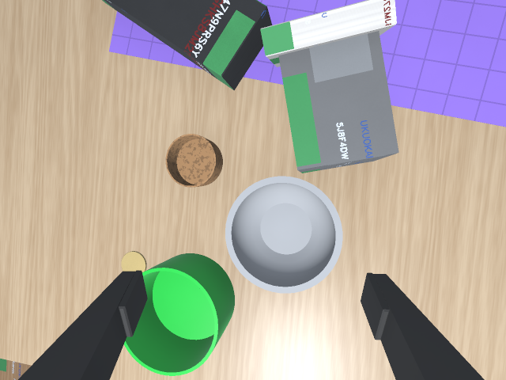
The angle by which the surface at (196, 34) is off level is 0 degrees.
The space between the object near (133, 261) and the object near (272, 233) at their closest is 9.3 cm.
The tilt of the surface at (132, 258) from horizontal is 0 degrees.
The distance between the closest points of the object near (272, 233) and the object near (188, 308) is 2.2 cm.
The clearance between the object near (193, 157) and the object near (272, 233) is 3.0 cm.
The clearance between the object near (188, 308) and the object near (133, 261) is 1.1 cm.
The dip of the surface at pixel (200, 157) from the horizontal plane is 0 degrees.
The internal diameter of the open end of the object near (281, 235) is 7.5 cm.
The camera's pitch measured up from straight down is 11 degrees.
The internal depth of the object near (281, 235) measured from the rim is 3.0 cm.
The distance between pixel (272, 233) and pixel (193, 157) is 9.3 cm.
